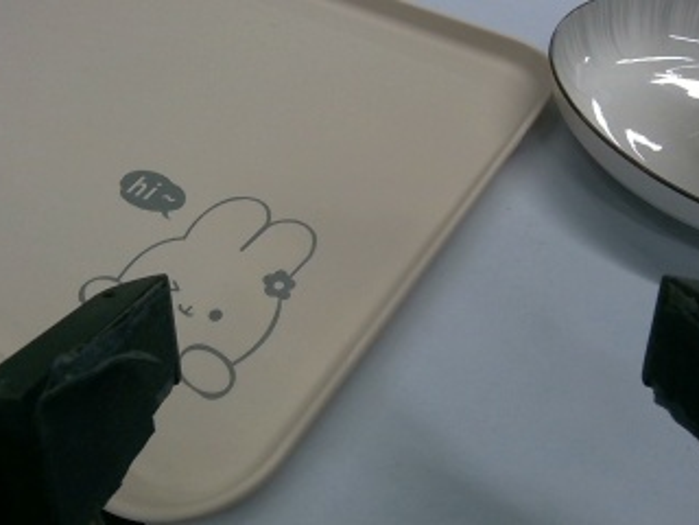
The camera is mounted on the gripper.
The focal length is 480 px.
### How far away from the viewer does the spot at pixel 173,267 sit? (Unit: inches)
The spot at pixel 173,267 sits about 6.9 in away.

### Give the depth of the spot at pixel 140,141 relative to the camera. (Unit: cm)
I'd say 21.7 cm.

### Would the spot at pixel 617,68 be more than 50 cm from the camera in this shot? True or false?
False.

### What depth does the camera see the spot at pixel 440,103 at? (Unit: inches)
The camera is 9.2 in from the spot at pixel 440,103.

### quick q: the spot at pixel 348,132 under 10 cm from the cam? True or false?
False.

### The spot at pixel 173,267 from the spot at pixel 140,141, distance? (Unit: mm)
Around 77 mm, point to point.

